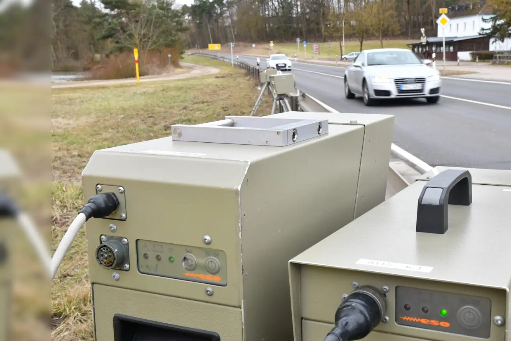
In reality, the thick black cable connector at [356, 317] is five centimetres wide.
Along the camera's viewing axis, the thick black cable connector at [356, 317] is ninety-seven centimetres out.
